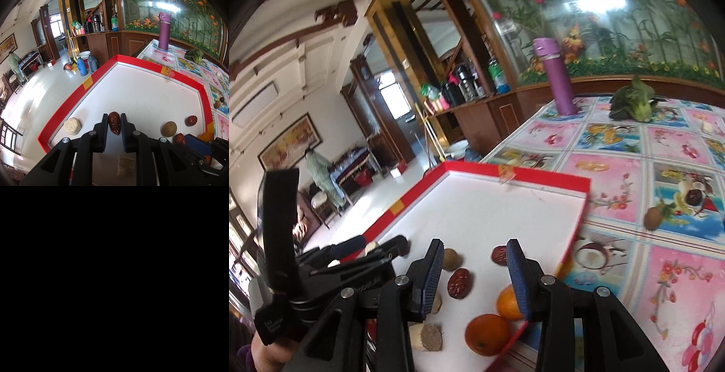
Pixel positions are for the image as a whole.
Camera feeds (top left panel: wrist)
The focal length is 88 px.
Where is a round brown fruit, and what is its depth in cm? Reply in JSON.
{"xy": [169, 128], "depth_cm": 9.5}
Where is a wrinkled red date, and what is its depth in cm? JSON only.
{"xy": [114, 124], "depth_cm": 11.1}
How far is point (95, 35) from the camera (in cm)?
120.0
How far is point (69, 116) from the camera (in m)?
0.136
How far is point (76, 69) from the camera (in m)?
1.839
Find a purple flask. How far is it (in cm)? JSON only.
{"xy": [164, 31], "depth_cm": 32.2}
